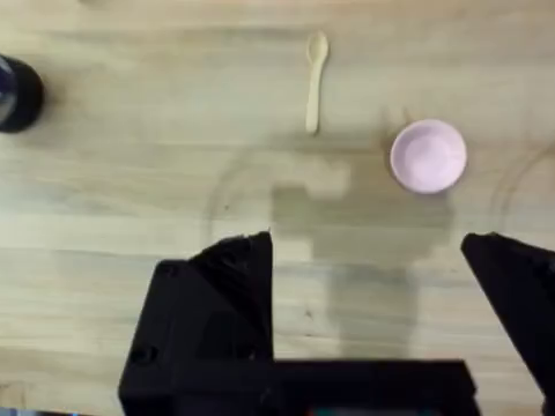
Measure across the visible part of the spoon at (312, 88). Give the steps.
True size ~ 11.4 cm
Edges: (307, 132), (321, 30)
Size in pixels = sqrt((321 - 307)**2 + (132 - 30)**2) = 103 px
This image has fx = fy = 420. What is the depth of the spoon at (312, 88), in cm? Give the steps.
Distance from the camera = focal length * true size / size in pixels = 420 * 11.4 / 103 = 46.5 cm
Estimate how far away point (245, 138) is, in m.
0.49
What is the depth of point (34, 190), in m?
0.54
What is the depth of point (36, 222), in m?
0.54
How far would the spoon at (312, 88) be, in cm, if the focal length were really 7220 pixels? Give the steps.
Distance from the camera = focal length * true size / size in pixels = 7220 * 11.4 / 103 = 799.1 cm
